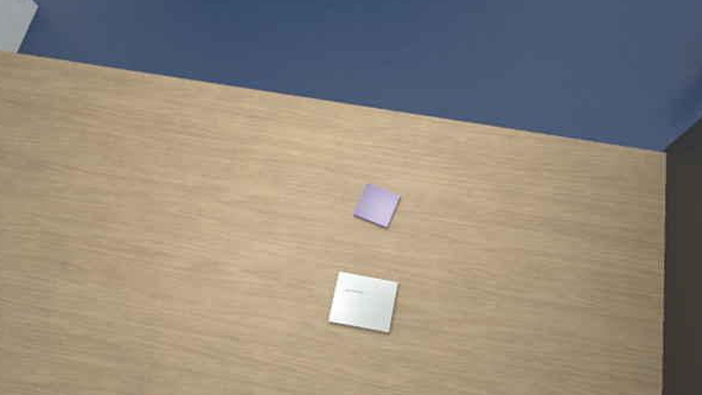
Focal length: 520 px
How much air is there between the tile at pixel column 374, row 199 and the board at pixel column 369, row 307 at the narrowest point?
101 millimetres
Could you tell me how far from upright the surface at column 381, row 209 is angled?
90 deg
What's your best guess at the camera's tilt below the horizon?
69 deg
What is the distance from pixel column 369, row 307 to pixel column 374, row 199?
208 millimetres
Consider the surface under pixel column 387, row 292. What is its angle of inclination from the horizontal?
0 deg
